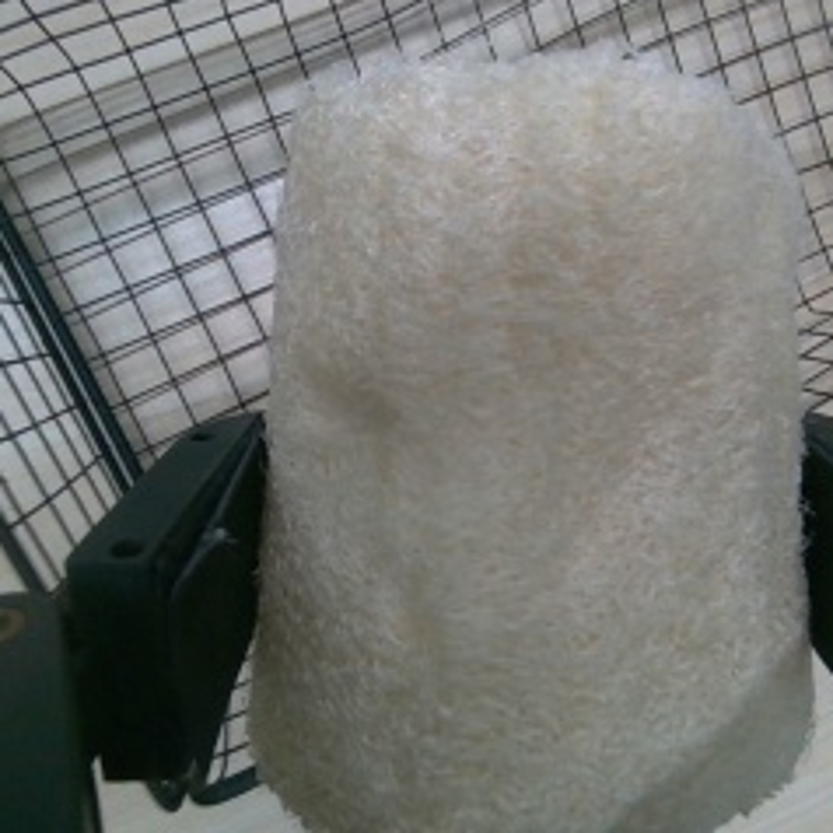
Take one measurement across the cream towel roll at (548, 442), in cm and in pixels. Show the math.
True span: about 5.7 cm
Edge pixels: (271, 442), (799, 442)
Span in pixels = 799 - 271 = 528 px
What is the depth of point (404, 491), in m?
0.074
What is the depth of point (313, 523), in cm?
7.9
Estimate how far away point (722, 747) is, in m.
0.075
